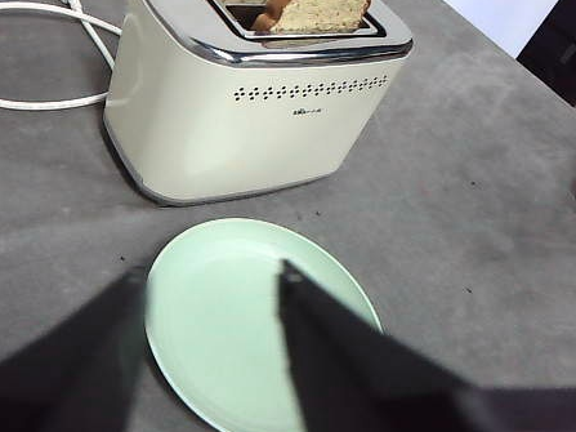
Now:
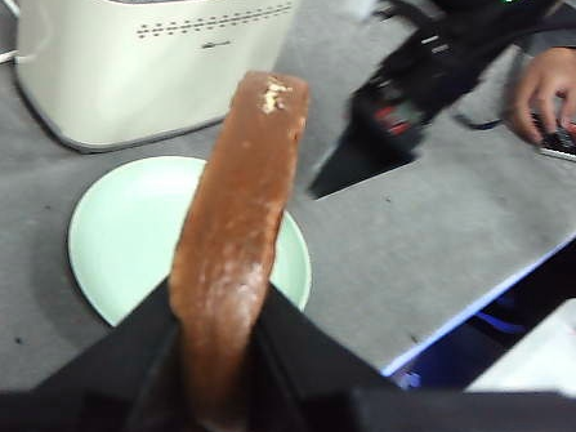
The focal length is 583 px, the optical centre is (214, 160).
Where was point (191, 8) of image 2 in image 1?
[289, 75]
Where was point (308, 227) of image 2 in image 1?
[385, 311]
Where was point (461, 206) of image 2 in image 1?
[546, 304]
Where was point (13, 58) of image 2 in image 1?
[102, 101]
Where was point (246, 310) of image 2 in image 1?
moved
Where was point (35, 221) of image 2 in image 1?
[108, 271]
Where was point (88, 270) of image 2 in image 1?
[158, 331]
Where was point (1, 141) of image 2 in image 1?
[82, 184]
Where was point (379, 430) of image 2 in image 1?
on the gripper
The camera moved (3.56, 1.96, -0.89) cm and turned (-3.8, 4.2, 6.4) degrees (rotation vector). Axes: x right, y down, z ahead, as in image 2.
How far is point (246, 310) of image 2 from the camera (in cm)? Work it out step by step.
Same point in image 1: it moved, so can't triangulate
Estimated depth ≈ 9.5 cm
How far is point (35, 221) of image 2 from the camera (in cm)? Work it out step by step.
Same point in image 1: (108, 271)
Lens distortion: small
Without the rotation = (108, 271) rotated by (3.8, -4.2, -6.4) degrees = (76, 246)
Shift in x = 76 − 35 = 41 px
Pixels from centre = 76 − 214 = -138 px
Depth = (focal length × move right − pixels from centre × move ahead) ÷ shift = (583 × 3.56 − (-138) × (-0.89)) ÷ 41 = (2075.48 − 122.82) ÷ 41 = 1952.66 ÷ 41 = 47.6 cm
